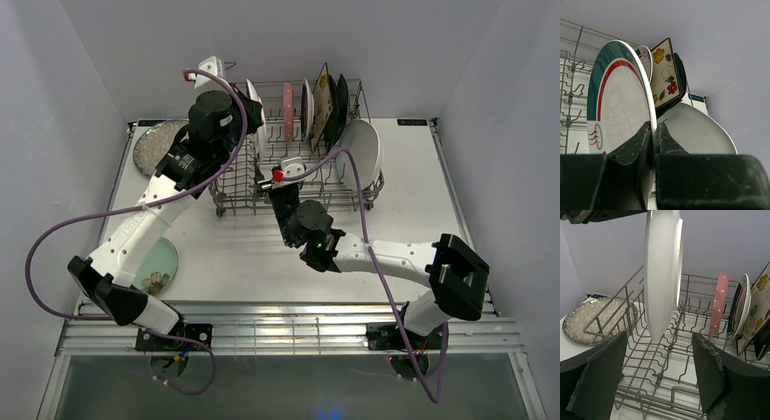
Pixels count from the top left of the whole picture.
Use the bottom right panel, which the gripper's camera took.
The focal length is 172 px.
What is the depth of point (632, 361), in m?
0.506
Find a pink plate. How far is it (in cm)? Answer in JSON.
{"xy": [718, 304], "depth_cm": 42.5}
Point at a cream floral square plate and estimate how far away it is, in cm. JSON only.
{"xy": [757, 306], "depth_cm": 48.6}
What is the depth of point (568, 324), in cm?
62.8
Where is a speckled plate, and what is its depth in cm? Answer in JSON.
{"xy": [582, 321], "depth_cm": 65.2}
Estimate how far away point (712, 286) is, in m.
0.620
